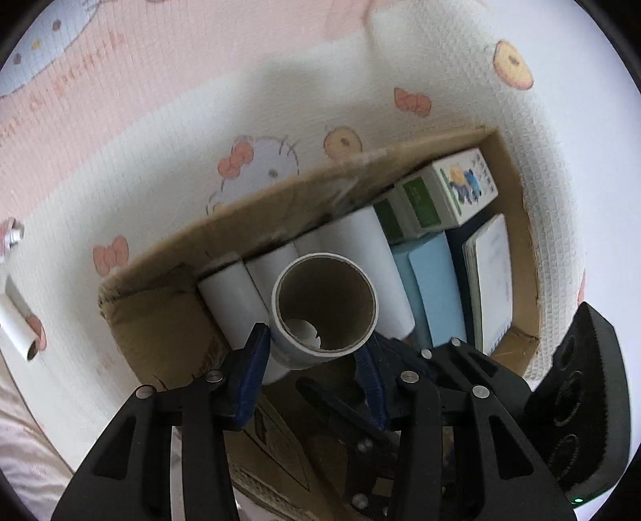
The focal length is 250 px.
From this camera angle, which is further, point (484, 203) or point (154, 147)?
point (154, 147)

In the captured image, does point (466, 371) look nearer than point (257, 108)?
Yes

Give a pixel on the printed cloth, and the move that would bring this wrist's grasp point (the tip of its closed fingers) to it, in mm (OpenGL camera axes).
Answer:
(160,140), offset (-187, 185, -92)

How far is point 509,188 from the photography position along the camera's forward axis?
167 mm

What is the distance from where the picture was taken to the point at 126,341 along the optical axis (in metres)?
0.070

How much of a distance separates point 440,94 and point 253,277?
10.73 inches

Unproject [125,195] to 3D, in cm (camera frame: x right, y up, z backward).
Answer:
(-22.3, 8.3, -21.3)

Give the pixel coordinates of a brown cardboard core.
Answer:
(327, 297)

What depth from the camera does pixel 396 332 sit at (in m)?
0.173

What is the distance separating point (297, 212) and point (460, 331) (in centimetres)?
18.9

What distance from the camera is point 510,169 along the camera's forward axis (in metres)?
0.158

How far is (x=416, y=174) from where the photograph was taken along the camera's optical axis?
0.527 ft

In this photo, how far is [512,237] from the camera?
18.5 cm

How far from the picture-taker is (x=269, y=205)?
0.097 metres

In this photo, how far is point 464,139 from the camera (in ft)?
0.450

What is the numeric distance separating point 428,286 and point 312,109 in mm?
265

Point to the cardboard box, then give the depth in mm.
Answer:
(160,317), 107 mm

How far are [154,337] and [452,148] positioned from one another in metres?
0.217

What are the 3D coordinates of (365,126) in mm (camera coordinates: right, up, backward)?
(69, 199, -305)

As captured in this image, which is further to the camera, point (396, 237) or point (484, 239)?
point (396, 237)
